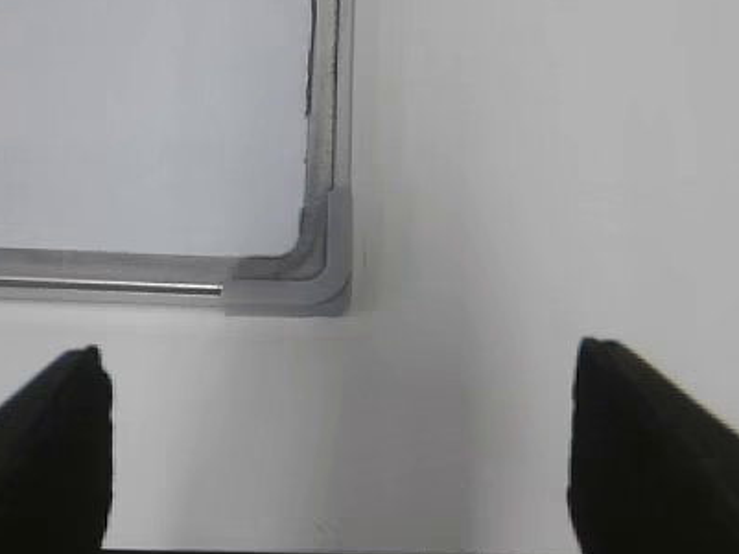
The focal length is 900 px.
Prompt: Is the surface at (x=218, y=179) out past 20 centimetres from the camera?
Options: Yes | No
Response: Yes

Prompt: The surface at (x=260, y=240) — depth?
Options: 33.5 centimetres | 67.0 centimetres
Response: 33.5 centimetres

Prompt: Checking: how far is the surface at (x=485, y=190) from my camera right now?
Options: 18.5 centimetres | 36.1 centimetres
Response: 36.1 centimetres

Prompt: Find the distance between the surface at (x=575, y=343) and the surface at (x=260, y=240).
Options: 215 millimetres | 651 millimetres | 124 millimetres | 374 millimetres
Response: 124 millimetres

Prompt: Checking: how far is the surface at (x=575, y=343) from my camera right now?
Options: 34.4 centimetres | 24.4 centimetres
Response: 34.4 centimetres

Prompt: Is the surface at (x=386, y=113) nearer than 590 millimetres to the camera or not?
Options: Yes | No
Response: Yes

